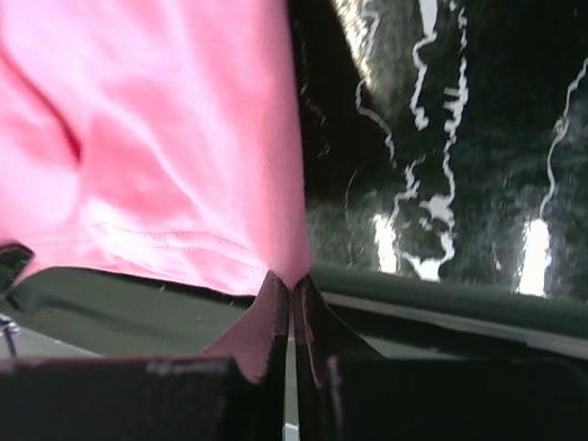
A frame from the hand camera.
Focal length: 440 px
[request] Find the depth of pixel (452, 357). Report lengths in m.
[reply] 0.187 metres.
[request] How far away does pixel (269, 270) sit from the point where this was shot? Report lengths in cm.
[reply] 14.4 centimetres.
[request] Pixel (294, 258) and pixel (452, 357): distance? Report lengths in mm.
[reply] 92 millimetres.
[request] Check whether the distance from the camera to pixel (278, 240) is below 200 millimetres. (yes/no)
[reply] Yes.
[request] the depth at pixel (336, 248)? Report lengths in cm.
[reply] 17.5 centimetres.
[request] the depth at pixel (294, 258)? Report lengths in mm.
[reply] 145 millimetres.
